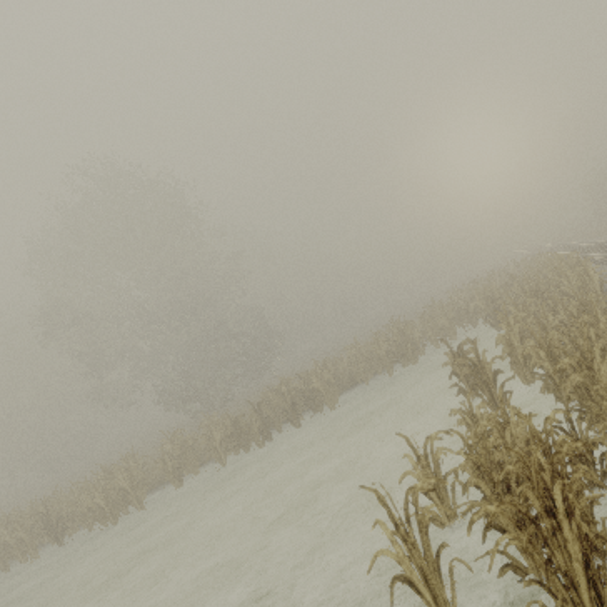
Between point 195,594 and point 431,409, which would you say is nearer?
point 195,594

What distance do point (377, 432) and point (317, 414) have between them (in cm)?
716

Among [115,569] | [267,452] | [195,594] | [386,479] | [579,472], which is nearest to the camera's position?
[579,472]

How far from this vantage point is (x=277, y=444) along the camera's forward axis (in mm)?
20415

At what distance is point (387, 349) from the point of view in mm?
24471

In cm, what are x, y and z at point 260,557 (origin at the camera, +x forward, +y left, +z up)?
(1060, 72, -484)

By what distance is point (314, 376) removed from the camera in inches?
883

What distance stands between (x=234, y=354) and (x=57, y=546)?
2015 centimetres

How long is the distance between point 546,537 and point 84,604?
1241 cm

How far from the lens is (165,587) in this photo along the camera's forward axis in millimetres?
11656

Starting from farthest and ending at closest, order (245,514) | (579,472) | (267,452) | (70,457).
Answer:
(70,457)
(267,452)
(245,514)
(579,472)

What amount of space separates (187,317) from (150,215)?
7765 millimetres

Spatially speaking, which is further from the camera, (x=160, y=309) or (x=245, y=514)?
(x=160, y=309)

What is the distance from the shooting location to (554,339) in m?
9.59

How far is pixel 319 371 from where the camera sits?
22570mm

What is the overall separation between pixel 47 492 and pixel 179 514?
27.8 metres

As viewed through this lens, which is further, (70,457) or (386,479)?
(70,457)

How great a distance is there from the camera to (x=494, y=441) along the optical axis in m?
6.51

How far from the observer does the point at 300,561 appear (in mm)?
9517

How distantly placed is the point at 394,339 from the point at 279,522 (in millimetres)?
11850
